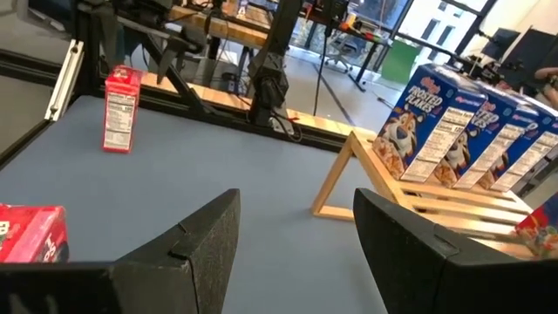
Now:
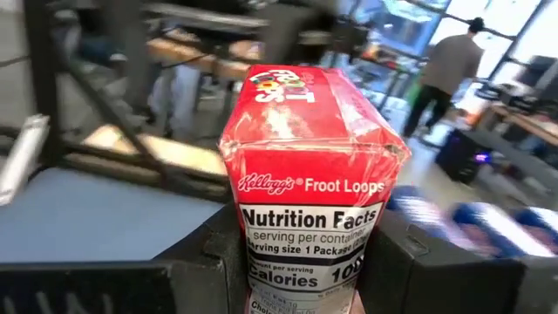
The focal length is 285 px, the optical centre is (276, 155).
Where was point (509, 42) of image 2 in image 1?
[475, 17]
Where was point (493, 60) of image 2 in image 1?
[460, 35]
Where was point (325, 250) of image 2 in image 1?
moved
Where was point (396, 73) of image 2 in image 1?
[373, 45]
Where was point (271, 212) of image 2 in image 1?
moved
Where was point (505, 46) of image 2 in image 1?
[471, 22]
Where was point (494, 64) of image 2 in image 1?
[461, 38]
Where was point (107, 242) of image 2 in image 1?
[154, 152]
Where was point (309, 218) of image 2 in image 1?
out of view
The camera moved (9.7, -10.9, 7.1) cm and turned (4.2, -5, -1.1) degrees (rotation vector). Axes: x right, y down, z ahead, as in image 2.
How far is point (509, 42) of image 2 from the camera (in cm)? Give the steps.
In image 1: (475, 17)
Lens distortion: small
Without the rotation = (475, 17) rotated by (-4.2, 5, 1.1) degrees = (510, 38)
Disparity in y = 38 - 42 = -4 px, too small to triangulate
Estimated depth: about 399.2 cm
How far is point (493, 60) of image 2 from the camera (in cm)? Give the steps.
In image 1: (460, 35)
Lens distortion: small
Without the rotation = (460, 35) rotated by (-4.2, 5, 1.1) degrees = (494, 56)
Disparity in y = 56 - 60 = -4 px, too small to triangulate
Estimated depth: about 413.2 cm
